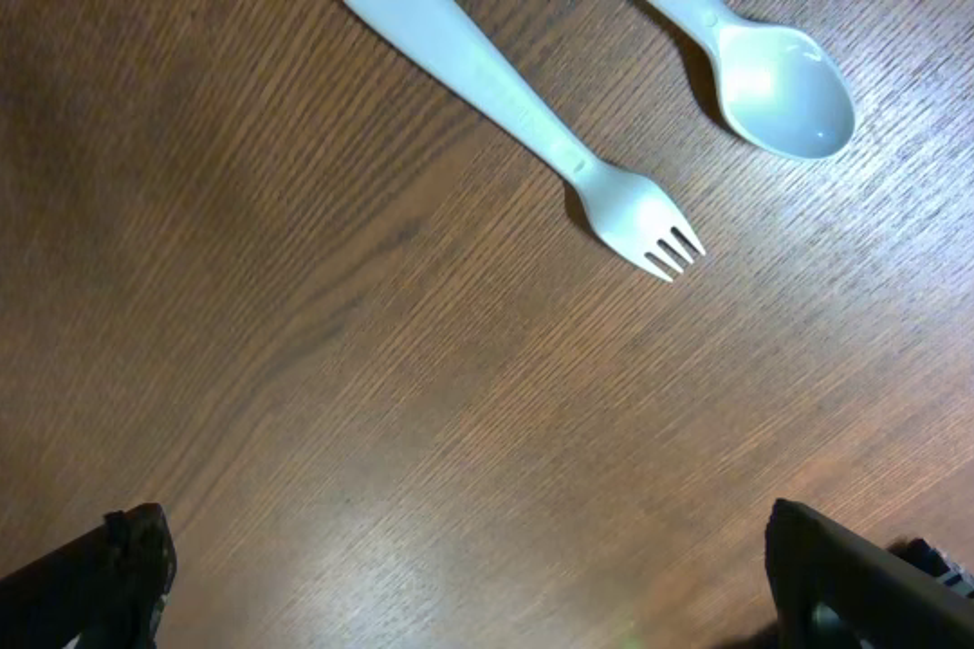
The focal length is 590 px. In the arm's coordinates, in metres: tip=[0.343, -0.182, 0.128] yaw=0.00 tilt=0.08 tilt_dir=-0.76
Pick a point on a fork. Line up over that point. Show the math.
Fork: at (430, 29)
Going straight down, the gripper lands at: (435, 245)
Gap right in the image ≈ -0.001 m
Gap up in the image ≈ 0.072 m
Image right, in the arm's axes = (cos(yaw), sin(yaw)) = (cos(0.00), sin(0.00)) = (1.000, 0.000)
Image up, in the arm's axes = (-sin(yaw), cos(yaw)) = (0.000, 1.000)
Move = gap right · image right + gap up · image up = -0.001 · (1.000, 0.000) + 0.072 · (0.000, 1.000) = (-0.001, 0.072) m
Goal = tip + move = (0.343, -0.182) + (-0.001, 0.072) = (0.342, -0.110) m
Length of the move = √((-0.001)² + 0.072²) = 0.072 m
Lined up before the move (within 0.02 m)? 0.072 ≥ 0.02, so no
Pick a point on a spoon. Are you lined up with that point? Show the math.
Spoon: at (781, 91)
Going straight down, the gripper lands at: (435, 245)
Gap right in the image ≈ 0.111 m
Gap up in the image ≈ 0.056 m
Image right, in the arm's axes = (cos(yaw), sin(yaw)) = (cos(0.00), sin(0.00)) = (1.000, 0.000)
Image up, in the arm's axes = (-sin(yaw), cos(yaw)) = (0.000, 1.000)
Move = gap right · image right + gap up · image up = 0.111 · (1.000, 0.000) + 0.056 · (0.000, 1.000) = (0.111, 0.056) m
Goal = tip + move = (0.343, -0.182) + (0.111, 0.056) = (0.454, -0.126) m
Length of the move = √(0.111² + 0.056²) = 0.124 m
Lined up (within 0.02 m)? 0.124 ≥ 0.02, so no
